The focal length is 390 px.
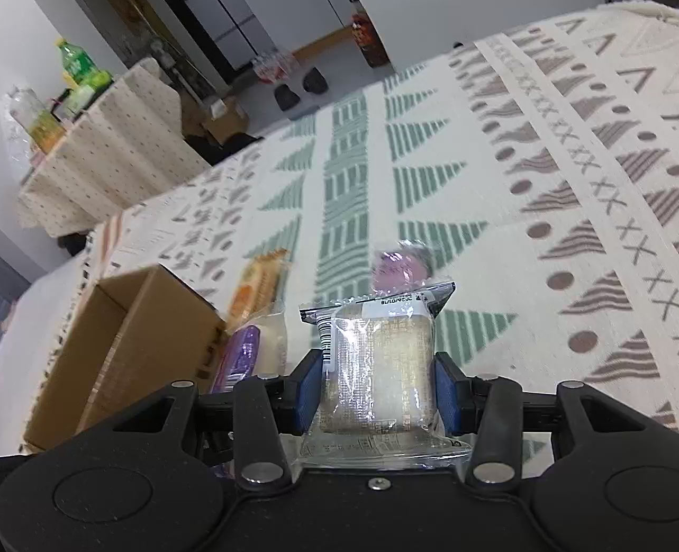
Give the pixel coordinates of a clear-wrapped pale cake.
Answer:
(376,373)

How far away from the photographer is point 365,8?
119.2 cm

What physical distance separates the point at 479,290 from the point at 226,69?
3495mm

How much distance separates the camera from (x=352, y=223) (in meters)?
0.371

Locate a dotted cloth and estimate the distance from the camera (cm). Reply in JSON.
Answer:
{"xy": [103, 164], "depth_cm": 83.2}

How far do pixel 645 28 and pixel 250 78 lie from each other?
3.044 m

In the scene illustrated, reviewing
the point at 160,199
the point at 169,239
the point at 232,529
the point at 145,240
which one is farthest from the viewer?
the point at 160,199

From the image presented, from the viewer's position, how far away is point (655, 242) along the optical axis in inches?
7.60

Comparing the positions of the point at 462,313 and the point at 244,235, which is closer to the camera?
the point at 462,313

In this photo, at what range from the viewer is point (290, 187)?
0.486 meters

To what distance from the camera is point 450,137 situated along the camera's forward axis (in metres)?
0.368

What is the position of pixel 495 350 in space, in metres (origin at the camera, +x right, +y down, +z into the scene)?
(0.092, 0.045, 0.221)

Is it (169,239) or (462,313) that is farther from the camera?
(169,239)

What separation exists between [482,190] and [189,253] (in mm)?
403

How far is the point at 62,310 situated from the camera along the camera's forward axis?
2.434ft

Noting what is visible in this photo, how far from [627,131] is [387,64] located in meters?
1.706

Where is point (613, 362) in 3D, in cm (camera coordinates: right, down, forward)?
(14.7, 4.9, 17.4)

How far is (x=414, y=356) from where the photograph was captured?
0.129 metres

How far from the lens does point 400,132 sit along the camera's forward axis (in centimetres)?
42.1
